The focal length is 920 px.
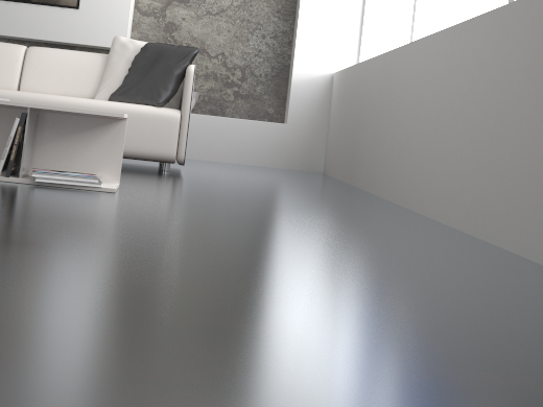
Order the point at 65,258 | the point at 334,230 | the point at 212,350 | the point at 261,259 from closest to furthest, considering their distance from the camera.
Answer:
1. the point at 212,350
2. the point at 65,258
3. the point at 261,259
4. the point at 334,230

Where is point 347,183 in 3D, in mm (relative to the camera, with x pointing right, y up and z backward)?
(540, 150, -6624)

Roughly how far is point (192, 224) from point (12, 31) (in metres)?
5.43

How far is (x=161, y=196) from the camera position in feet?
12.2

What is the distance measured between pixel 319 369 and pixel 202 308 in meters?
0.37

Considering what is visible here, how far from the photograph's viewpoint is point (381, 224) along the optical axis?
3.58 metres

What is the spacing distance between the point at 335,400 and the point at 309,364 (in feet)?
0.52

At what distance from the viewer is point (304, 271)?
2143mm

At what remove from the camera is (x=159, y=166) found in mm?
6063

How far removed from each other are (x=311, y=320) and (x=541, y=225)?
1.48m

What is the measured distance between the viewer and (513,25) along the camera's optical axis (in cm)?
324

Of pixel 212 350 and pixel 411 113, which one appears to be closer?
pixel 212 350

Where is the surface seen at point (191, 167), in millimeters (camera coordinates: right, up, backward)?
(-556, 252, -6409)

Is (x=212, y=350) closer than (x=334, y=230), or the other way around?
(x=212, y=350)

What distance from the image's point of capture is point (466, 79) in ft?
12.4

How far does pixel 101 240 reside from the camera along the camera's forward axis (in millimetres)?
2275

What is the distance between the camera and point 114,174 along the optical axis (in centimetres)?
393

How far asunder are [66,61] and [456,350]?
16.1ft

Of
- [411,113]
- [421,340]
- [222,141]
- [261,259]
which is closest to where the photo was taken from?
[421,340]

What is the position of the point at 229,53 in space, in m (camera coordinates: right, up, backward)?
(-0.38, 1.33, -8.09)

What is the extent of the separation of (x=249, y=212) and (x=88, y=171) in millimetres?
840

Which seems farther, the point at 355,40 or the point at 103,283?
the point at 355,40

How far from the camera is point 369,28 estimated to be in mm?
7828
